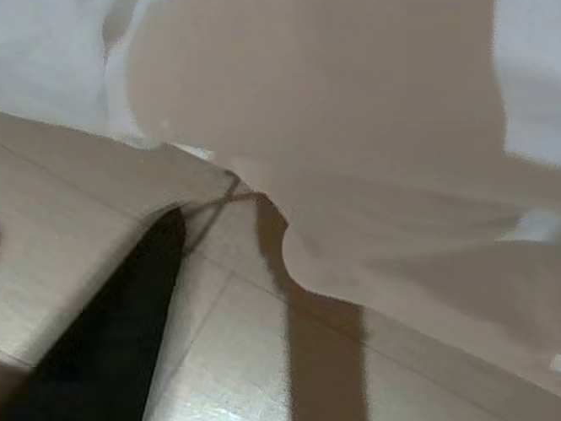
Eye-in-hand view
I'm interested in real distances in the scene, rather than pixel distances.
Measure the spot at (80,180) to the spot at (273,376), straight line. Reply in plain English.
approx 33 cm
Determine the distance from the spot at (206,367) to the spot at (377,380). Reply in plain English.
It comes to 20 cm.
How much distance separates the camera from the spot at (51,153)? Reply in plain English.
69 cm or so.
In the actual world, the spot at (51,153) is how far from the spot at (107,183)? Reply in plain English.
Around 8 cm.
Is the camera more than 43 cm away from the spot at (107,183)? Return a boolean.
True
